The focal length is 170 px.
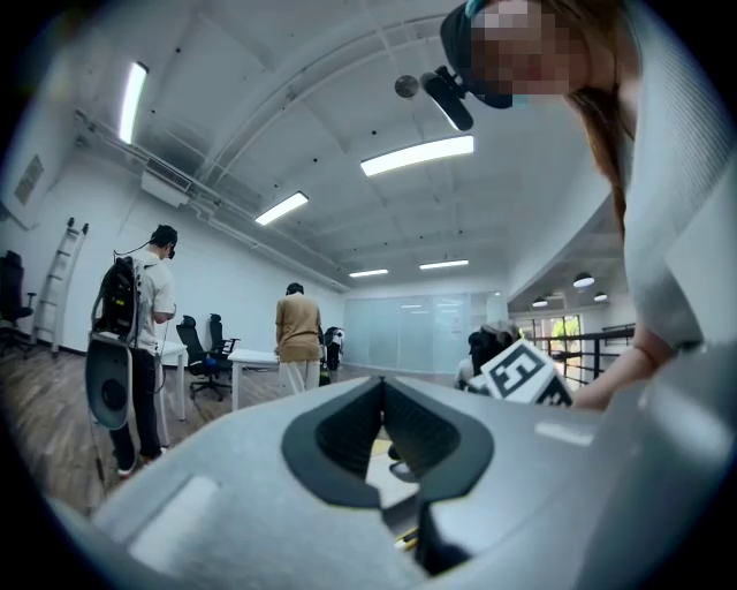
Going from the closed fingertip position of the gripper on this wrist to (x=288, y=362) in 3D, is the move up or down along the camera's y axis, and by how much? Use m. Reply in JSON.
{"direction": "down", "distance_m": 0.469}

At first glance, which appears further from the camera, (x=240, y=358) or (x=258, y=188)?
(x=258, y=188)

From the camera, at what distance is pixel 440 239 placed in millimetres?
4041

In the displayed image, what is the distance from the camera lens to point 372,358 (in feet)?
15.024

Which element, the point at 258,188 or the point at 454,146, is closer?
the point at 454,146

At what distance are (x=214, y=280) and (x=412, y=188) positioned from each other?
3.880 metres

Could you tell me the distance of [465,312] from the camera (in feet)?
13.793

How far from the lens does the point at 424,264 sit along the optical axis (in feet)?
13.111

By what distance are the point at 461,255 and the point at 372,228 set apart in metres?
2.565

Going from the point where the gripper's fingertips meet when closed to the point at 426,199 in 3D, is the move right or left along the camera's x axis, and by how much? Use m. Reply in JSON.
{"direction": "right", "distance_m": 0.988}

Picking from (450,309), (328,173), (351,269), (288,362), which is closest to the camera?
(288,362)

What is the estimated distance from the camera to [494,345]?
1067 millimetres

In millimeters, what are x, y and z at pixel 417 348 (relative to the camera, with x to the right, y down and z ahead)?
(1150, 1448, 4326)

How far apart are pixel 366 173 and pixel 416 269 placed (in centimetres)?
357.4

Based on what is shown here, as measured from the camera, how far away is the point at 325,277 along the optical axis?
14.876 feet

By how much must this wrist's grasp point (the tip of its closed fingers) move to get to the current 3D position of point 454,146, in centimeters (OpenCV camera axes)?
(72.7, -138.1, 110.5)

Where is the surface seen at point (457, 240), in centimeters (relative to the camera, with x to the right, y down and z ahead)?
(204.5, -127.8, 387.2)

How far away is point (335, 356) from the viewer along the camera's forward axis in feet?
12.791

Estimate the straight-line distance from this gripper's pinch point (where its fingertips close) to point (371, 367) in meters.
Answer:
4.817

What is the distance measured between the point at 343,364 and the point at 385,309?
1920mm

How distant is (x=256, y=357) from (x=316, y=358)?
618mm

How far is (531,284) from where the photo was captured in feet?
8.899

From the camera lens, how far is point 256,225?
2.985 m

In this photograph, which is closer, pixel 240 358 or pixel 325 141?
pixel 240 358

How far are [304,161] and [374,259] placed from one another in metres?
3.397

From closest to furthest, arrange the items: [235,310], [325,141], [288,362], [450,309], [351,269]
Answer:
1. [288,362]
2. [325,141]
3. [235,310]
4. [450,309]
5. [351,269]

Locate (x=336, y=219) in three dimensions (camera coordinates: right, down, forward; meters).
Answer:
(-0.807, -1.635, 3.647)
